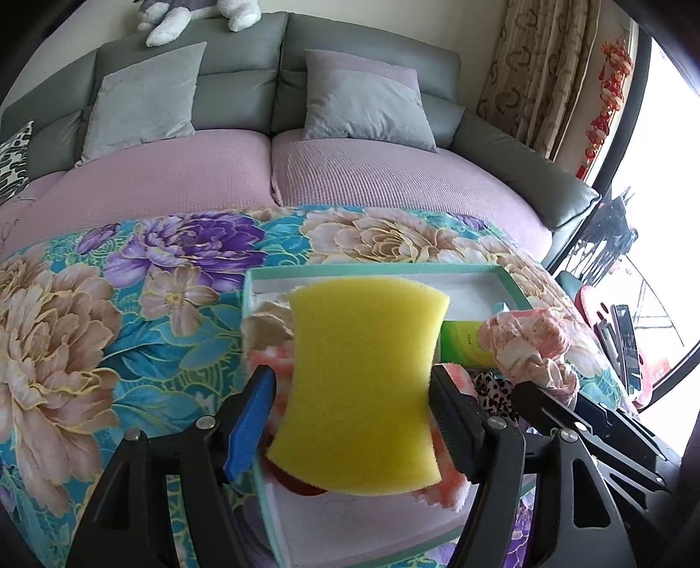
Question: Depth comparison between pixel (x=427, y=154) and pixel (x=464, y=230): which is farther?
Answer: Pixel (x=427, y=154)

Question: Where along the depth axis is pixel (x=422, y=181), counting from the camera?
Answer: 51.3cm

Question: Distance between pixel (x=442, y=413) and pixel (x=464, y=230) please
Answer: 37.7cm

